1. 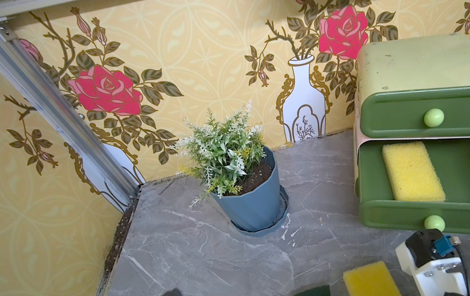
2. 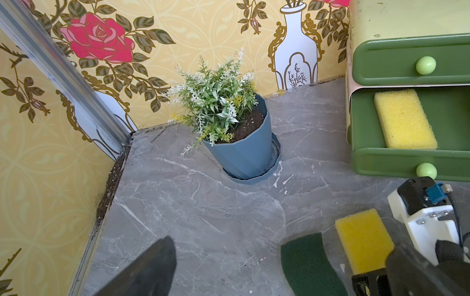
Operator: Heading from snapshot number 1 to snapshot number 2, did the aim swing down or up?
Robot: Down.
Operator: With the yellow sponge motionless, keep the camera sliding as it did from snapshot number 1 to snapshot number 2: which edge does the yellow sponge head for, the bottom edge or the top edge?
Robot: The top edge.
